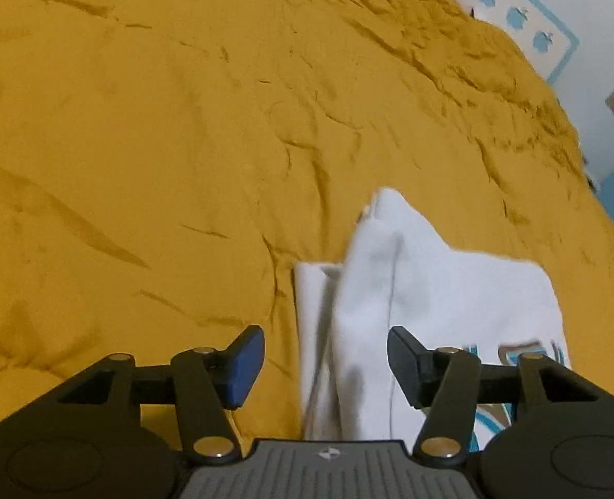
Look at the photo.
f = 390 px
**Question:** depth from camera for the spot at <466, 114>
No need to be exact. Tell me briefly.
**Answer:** Somewhere near 0.66 meters.

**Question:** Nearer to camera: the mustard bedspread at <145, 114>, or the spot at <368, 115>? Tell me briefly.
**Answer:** Going with the mustard bedspread at <145, 114>.

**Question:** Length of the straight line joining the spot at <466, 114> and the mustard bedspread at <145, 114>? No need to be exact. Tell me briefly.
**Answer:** I'd say 0.61 meters.

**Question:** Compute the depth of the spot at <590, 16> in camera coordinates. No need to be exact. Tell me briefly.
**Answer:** Roughly 1.13 meters from the viewpoint.

